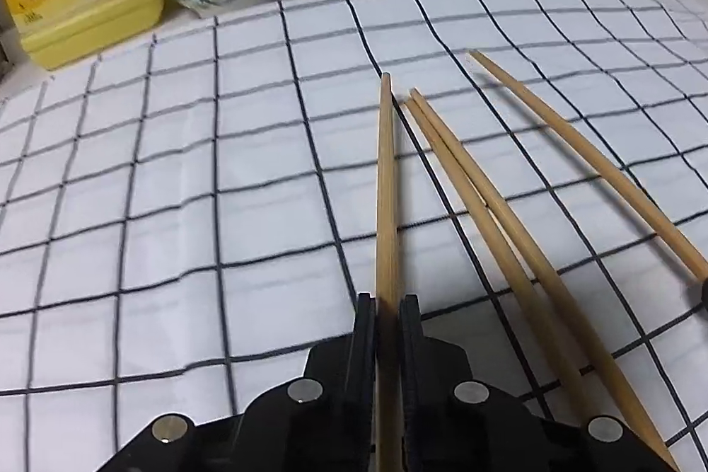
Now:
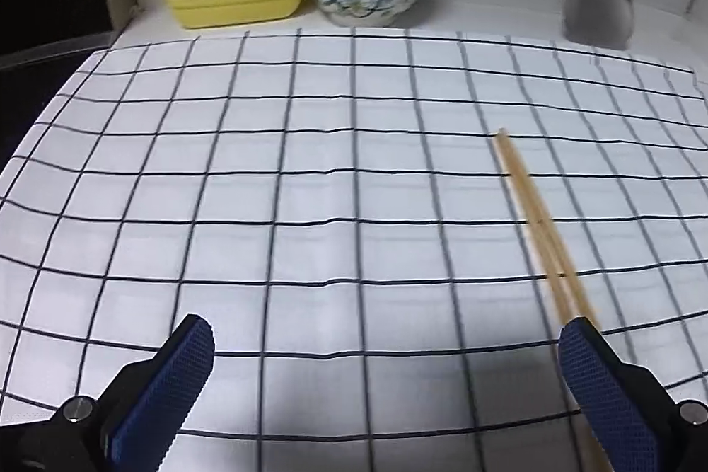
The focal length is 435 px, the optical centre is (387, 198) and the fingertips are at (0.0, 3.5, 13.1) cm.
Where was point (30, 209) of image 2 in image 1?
out of view
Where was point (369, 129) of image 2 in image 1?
[235, 134]
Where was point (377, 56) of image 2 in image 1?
[244, 42]
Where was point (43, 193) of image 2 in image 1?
out of view
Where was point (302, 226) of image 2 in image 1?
[150, 291]
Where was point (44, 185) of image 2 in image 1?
out of view
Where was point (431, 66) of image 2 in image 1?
[313, 36]
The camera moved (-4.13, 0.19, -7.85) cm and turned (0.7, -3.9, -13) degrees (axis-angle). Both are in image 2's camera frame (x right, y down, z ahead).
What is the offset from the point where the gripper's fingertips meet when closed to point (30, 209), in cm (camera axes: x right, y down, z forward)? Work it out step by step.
Same point in image 1: out of view, so can't triangulate
Depth by eye ≈ 20.8 cm
Right of the camera ≈ -22.7 cm
Down from the camera ≈ 0.7 cm
Offset = (right, down, depth) - fingertips = (-22.7, 0.7, 20.8) - (0.0, 3.5, 13.1) = (-22.7, -2.8, 7.7) cm
Is that point where the fingertips would close? no
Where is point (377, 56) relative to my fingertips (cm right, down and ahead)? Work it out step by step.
Same point in image 1: (244, 42)
Lens distortion: too large to triangulate
Depth by eye ≈ 34.3 cm
Right of the camera ≈ -0.8 cm
Down from the camera ≈ -11.6 cm
Offset = (right, down, depth) - fingertips = (-0.8, -11.6, 34.3) - (0.0, 3.5, 13.1) = (-0.8, -15.1, 21.2) cm
Is that point where the fingertips would close? no
